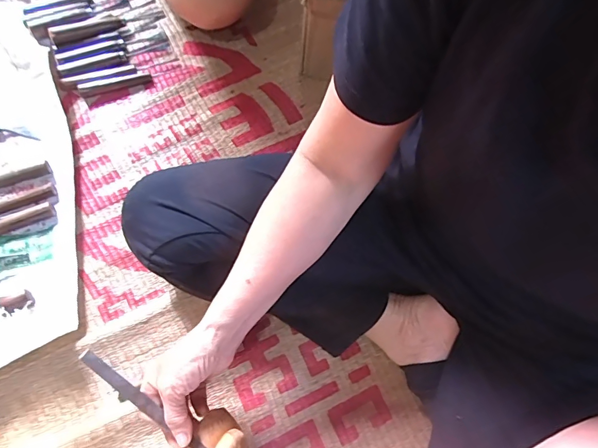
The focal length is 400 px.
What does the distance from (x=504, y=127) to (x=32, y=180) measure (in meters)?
0.57

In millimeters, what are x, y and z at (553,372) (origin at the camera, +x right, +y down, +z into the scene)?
(235, 140, 387)

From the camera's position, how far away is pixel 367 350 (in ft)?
1.67

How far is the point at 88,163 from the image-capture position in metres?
0.56

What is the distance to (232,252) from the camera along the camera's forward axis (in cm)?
41.8

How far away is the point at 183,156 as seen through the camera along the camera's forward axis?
1.905 feet

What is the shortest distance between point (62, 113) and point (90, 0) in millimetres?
212

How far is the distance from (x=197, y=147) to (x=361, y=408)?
42.4cm

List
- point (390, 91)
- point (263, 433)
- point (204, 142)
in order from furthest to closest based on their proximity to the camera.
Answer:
point (204, 142), point (263, 433), point (390, 91)

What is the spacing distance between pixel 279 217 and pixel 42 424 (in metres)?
0.39

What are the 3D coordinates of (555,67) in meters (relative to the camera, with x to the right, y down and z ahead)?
(0.111, -0.067, 0.193)

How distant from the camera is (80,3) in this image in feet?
2.09

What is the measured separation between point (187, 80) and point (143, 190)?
0.26m

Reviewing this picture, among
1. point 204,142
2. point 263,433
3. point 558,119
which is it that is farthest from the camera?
point 204,142

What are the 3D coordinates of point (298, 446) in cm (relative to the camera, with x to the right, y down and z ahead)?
(-0.2, 27.0, 46.4)

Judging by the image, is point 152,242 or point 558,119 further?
point 152,242

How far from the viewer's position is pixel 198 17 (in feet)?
1.86

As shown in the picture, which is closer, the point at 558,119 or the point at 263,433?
the point at 558,119

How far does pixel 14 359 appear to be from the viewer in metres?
0.45

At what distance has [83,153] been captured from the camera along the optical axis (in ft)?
1.85

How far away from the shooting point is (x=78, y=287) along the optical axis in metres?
0.50

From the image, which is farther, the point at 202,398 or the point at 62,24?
the point at 62,24

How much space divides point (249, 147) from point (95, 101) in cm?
24.6
